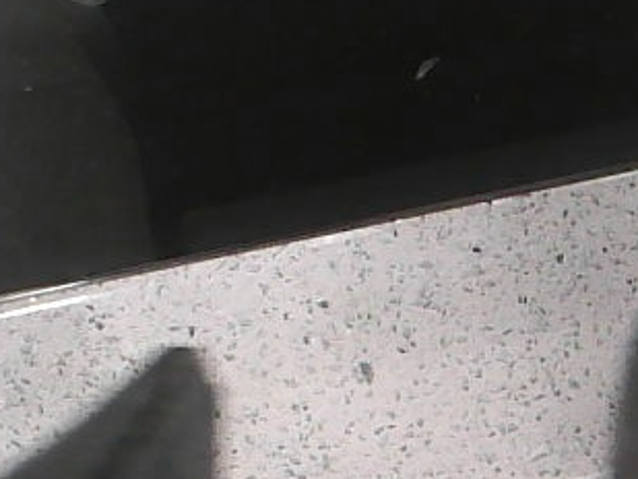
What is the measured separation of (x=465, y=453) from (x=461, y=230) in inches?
2.56

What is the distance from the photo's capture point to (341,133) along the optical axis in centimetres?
31.2

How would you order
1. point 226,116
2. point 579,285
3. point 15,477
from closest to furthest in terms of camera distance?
point 15,477
point 579,285
point 226,116

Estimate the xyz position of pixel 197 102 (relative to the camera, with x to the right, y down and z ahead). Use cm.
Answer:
(-3.8, -4.3, 32.1)

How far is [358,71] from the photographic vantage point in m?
0.319

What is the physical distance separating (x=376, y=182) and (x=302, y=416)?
72 mm

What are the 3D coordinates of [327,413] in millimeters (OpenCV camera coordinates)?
(3, 48, 286)

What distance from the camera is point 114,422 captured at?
10.4 cm

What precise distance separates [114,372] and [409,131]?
0.364 ft

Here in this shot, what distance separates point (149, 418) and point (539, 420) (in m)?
0.192

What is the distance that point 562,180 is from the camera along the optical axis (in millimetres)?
300

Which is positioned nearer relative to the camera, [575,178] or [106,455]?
[106,455]

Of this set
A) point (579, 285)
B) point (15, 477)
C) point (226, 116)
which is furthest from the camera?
point (226, 116)

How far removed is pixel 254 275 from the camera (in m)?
0.302

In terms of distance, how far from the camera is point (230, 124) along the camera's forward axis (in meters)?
0.317

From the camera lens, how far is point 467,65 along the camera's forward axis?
315 millimetres

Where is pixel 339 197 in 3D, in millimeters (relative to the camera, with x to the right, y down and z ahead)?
(6, -13, 305)

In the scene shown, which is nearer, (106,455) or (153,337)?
(106,455)

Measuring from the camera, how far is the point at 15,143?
323 millimetres

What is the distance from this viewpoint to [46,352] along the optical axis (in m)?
0.301

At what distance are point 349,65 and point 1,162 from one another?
11.0cm

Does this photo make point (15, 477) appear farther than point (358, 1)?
No

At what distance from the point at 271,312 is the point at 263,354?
0.040 ft
